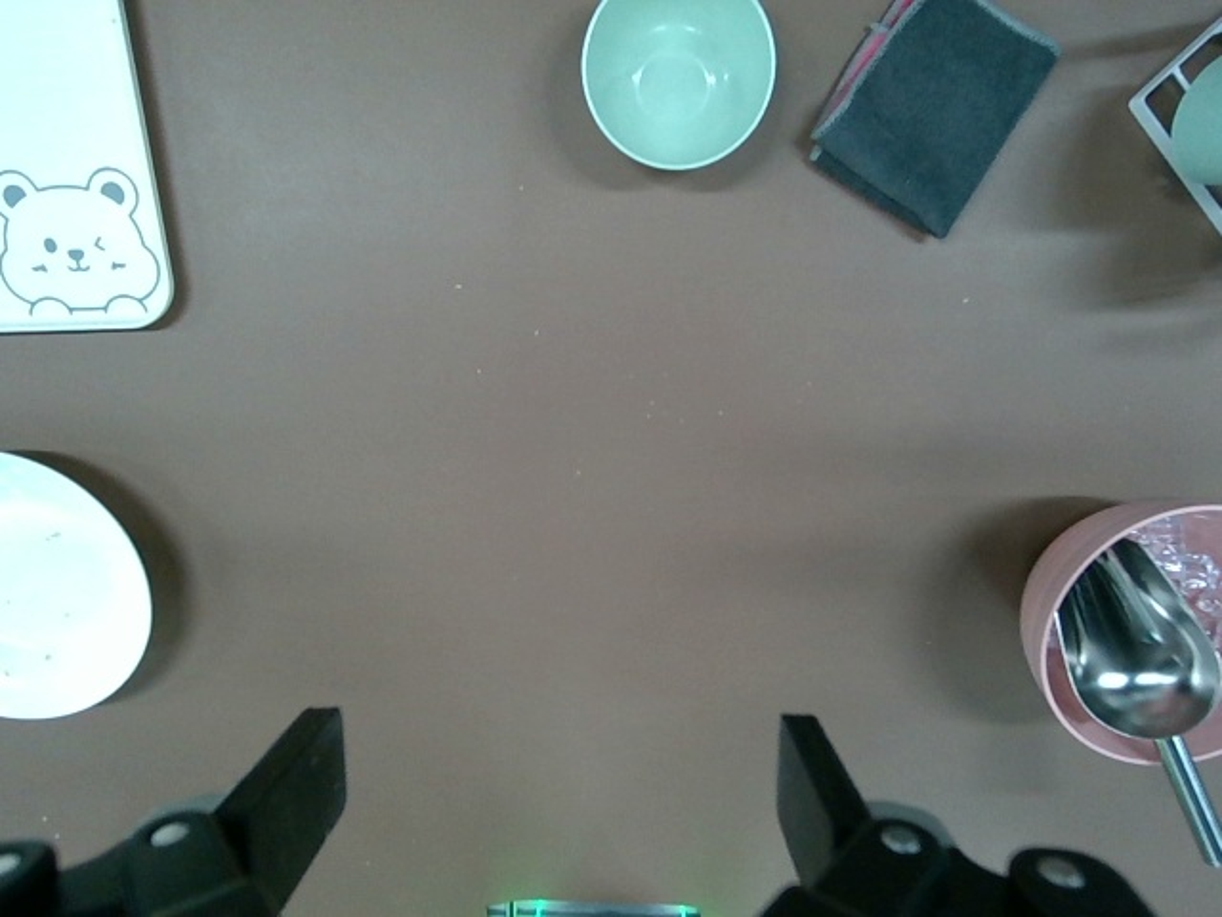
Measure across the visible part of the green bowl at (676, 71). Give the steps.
Actual size ≈ 12.1 cm
Opposite edges: (583, 85), (772, 85)
Apparent size = 772 − 583 = 189 px
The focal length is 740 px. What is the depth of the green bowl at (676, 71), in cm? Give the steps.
Distance from the camera = focal length × actual size / apparent size = 740 × 12.1 / 189 = 47.4 cm
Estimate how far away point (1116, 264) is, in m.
0.533
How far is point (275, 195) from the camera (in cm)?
52.7
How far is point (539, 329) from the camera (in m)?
0.548
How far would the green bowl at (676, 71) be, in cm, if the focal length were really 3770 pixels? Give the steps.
Distance from the camera = focal length × actual size / apparent size = 3770 × 12.1 / 189 = 241.4 cm
